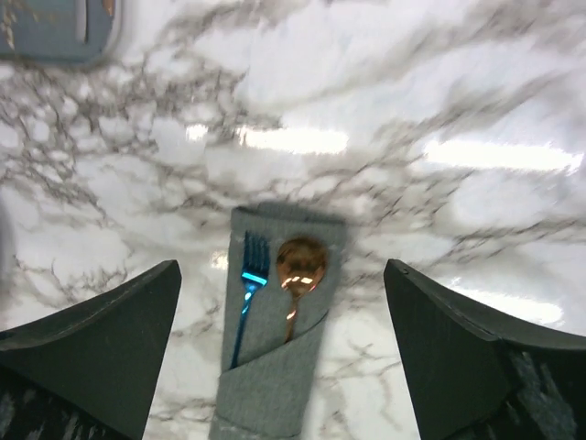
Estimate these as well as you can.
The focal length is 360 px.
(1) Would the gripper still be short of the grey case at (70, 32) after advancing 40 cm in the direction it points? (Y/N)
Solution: N
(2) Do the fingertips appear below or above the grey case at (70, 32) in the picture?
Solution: below
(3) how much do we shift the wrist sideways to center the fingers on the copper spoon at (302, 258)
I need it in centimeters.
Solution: 1.2 cm right
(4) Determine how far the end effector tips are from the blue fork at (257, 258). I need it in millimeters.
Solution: 153 mm
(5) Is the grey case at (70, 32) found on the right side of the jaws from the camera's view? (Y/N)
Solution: N
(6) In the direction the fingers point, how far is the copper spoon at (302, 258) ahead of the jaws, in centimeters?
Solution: 7.5 cm
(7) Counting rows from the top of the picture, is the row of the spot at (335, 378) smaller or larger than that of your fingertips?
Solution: larger
